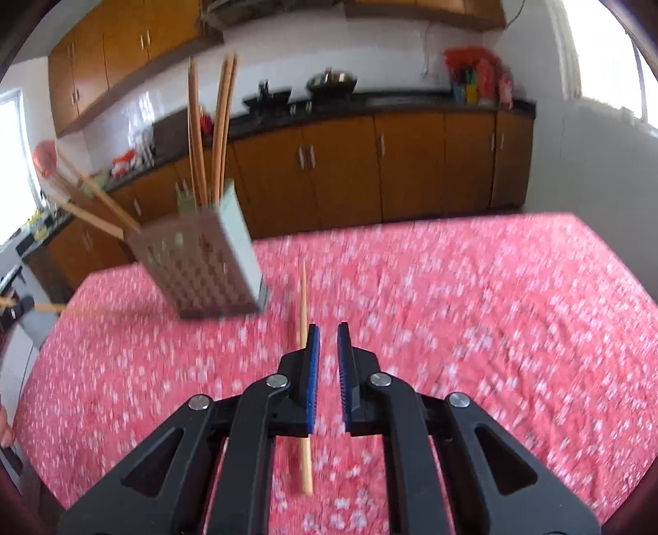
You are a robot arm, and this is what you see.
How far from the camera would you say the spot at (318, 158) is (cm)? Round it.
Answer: 127 cm
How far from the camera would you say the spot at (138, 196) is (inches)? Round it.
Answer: 50 in
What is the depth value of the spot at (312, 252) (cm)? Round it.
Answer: 38 cm
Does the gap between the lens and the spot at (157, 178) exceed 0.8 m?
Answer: yes
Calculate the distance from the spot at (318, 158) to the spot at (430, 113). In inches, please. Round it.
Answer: 27 in
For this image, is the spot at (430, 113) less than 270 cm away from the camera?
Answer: yes
